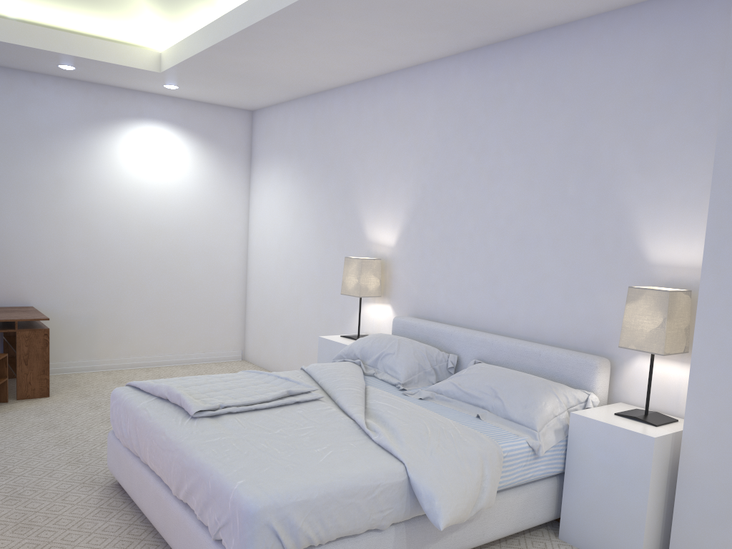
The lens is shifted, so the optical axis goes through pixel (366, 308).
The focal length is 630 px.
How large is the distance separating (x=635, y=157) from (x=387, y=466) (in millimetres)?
1907

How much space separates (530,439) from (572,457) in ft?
0.82

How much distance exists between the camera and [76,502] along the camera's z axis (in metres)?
3.02

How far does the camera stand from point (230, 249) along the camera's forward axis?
6.30 metres

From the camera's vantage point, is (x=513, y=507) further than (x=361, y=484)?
Yes

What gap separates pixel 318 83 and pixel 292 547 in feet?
12.6

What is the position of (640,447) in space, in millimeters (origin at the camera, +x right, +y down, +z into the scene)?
(1123, 569, 2587)

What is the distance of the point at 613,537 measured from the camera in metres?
2.70

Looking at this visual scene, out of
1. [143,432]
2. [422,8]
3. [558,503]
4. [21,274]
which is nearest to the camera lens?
[143,432]

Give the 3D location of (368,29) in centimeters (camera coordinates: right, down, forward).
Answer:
(1, -158, 359)

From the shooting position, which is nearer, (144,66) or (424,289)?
(424,289)

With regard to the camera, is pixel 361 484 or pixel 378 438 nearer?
pixel 361 484

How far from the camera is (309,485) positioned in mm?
2104

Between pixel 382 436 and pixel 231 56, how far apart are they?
9.92 ft

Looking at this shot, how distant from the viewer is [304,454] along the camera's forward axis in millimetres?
2359

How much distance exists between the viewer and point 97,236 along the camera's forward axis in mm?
5550

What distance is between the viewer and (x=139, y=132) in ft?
18.5

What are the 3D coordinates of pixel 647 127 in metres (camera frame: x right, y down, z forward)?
(1.32, -0.85, 2.97)

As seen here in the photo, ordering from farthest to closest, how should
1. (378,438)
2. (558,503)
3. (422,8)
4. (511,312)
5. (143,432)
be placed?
(511,312)
(422,8)
(558,503)
(143,432)
(378,438)

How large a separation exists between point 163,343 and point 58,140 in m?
1.99

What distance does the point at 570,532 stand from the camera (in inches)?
113

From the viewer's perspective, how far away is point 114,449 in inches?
123

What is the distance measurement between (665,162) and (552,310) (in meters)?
0.93
